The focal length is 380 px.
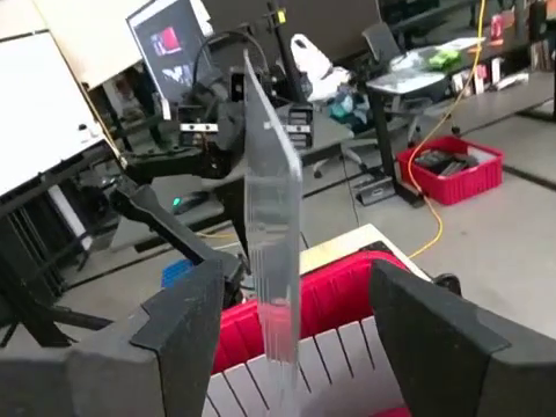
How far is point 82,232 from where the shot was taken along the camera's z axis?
3301 millimetres

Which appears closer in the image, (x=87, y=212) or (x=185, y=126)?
(x=185, y=126)

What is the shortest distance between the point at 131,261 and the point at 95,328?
242.3 centimetres

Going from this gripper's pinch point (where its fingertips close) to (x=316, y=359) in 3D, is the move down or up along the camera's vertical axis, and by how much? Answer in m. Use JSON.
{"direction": "down", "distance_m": 0.187}

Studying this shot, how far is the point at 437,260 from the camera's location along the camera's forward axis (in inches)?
76.83

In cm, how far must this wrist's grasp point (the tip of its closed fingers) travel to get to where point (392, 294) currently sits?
2.7

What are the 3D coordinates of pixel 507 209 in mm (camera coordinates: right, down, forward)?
(1283, 3, 2139)

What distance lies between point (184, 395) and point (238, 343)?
484 mm

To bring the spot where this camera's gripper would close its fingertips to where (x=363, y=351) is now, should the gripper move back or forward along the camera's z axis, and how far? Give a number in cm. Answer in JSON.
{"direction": "forward", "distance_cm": 41.1}

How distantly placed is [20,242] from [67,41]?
59.15 inches

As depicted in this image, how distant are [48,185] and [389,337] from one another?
2.927 m

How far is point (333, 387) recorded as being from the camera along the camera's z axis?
53.1cm

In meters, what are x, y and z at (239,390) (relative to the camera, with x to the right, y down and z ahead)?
(-0.051, 0.237, 0.486)

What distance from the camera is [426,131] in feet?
10.306

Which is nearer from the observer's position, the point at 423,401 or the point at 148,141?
the point at 423,401

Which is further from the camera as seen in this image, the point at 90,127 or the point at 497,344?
the point at 90,127

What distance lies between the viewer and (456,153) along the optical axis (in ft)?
8.275

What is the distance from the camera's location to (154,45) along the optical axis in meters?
1.217

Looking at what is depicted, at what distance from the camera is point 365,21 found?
308.9cm

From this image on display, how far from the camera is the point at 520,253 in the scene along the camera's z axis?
1.821 metres

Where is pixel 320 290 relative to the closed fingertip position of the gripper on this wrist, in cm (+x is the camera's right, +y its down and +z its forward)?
(5.4, 9.9, 43.8)

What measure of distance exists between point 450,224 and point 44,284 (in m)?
2.816

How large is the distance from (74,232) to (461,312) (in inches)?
142.16

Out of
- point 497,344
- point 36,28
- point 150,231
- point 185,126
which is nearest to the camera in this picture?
point 497,344

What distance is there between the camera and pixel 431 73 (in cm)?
216.8

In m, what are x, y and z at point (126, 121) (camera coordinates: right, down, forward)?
(-1.327, -0.767, 3.245)

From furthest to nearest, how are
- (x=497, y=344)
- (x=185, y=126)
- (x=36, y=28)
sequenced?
1. (x=36, y=28)
2. (x=185, y=126)
3. (x=497, y=344)
